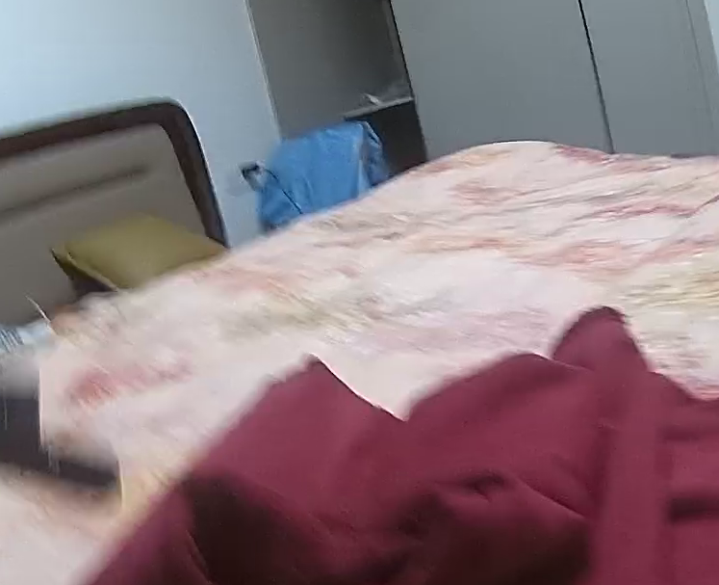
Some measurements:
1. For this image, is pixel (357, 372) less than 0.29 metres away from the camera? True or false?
False.
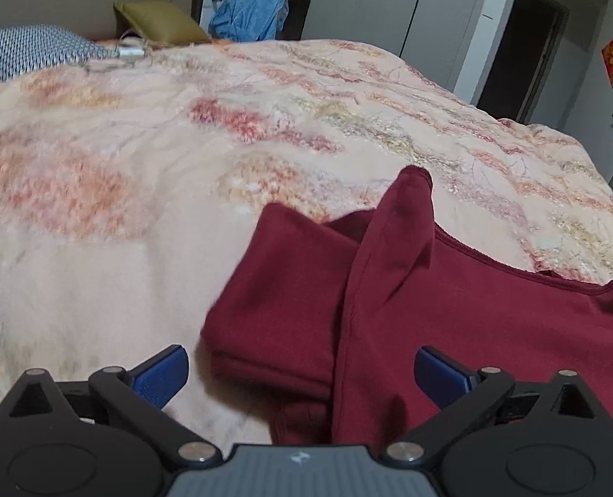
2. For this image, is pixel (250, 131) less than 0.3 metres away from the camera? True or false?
False.
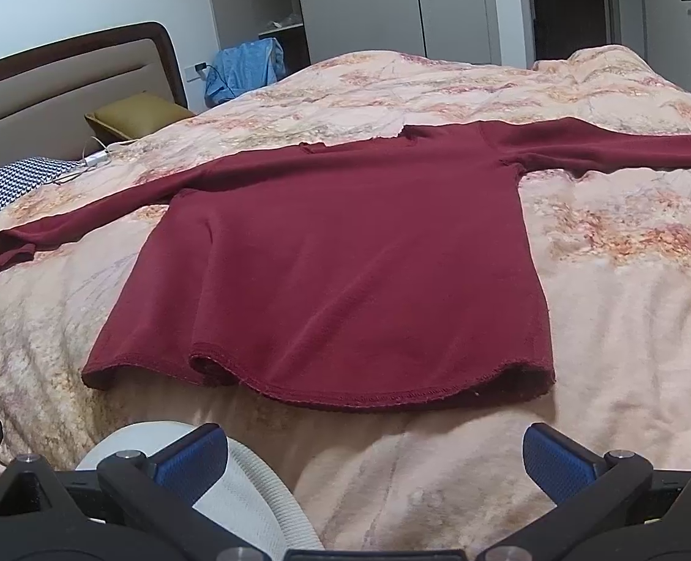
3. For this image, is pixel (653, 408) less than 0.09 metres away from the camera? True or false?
False.
